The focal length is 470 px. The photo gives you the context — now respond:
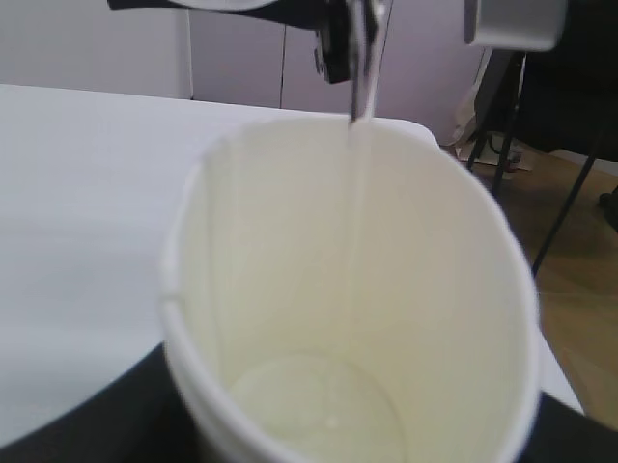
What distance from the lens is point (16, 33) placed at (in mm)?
701

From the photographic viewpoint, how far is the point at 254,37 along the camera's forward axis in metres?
1.683

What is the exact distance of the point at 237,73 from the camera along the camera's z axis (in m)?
1.754

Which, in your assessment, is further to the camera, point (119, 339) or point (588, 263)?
point (588, 263)

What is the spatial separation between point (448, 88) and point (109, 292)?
176.9cm

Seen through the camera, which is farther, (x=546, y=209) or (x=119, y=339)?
(x=546, y=209)

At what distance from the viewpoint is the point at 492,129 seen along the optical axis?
1.443m

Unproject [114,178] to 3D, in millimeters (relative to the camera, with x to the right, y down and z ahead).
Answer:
(-132, -25, 325)

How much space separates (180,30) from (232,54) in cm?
22.7

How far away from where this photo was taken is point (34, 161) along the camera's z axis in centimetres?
33.4

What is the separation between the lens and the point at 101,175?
1.075ft

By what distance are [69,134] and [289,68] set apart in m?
1.462

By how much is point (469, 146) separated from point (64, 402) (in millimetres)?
1771

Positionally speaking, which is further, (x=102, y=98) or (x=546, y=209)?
(x=546, y=209)

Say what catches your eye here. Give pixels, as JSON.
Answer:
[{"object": "stream", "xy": [359, 87]}, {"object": "cup", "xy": [291, 290]}, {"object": "shallow pool", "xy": [319, 406]}]

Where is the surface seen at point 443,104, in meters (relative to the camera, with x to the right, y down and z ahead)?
(0.521, -0.430, 1.844)

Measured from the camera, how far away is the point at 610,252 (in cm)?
153.8

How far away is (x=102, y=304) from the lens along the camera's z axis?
23.2 cm
